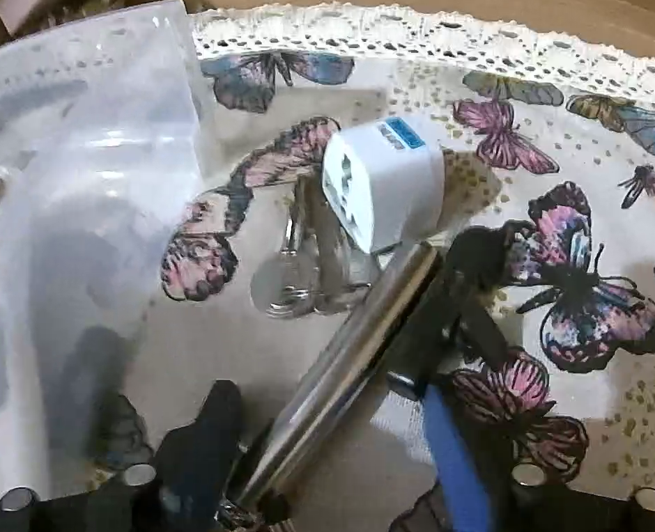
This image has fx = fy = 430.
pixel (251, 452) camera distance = 10.8 centimetres
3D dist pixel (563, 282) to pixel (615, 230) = 4.1 centimetres
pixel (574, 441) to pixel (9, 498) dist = 14.9 centimetres
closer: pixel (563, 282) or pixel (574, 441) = pixel (574, 441)
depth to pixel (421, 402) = 11.9 centimetres
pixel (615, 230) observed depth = 14.9 centimetres
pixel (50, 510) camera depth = 6.4 centimetres
